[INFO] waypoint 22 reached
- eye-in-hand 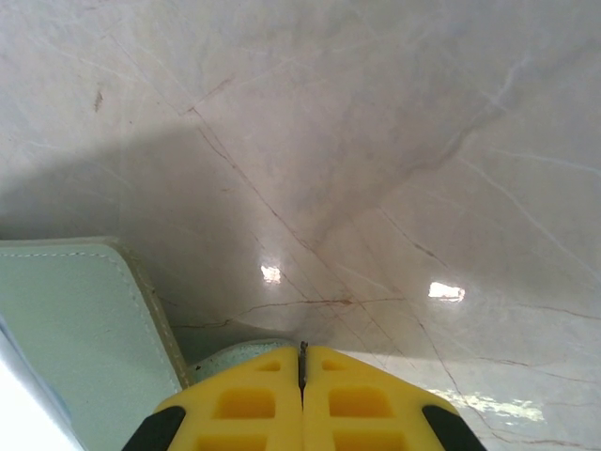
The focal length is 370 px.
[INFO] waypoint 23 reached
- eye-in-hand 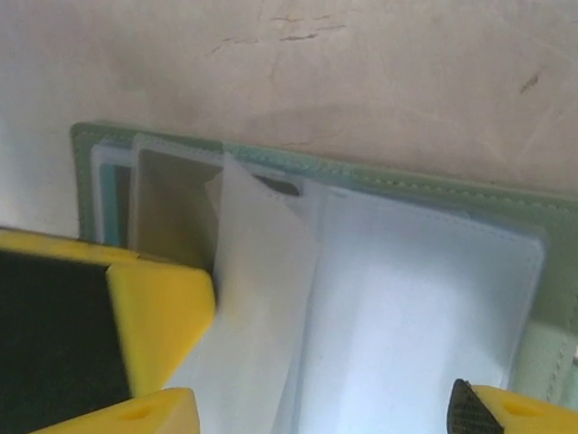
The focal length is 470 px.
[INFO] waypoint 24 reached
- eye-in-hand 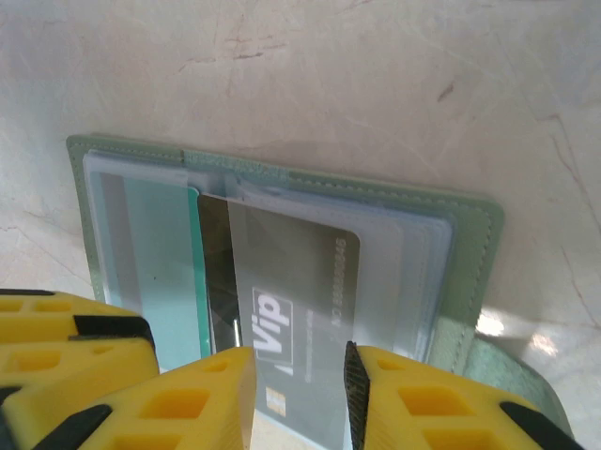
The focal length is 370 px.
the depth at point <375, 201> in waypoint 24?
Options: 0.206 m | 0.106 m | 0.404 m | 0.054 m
0.106 m
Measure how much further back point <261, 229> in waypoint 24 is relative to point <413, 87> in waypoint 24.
0.023 m
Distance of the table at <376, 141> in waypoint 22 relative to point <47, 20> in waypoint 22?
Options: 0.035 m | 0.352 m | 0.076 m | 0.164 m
0.076 m
